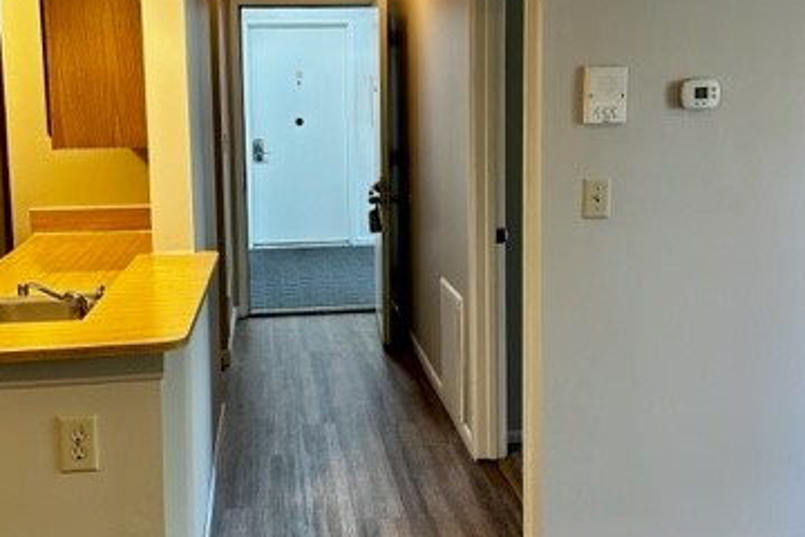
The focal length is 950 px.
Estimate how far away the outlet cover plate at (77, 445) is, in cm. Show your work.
Opposite edges: (77, 416), (77, 473)
Real size ≈ 11.8 cm
Size in pixels = 473 − 416 = 57 px
Depth = focal length × real size ÷ size in pixels = 950 × 11.8 ÷ 57 = 196.7 cm
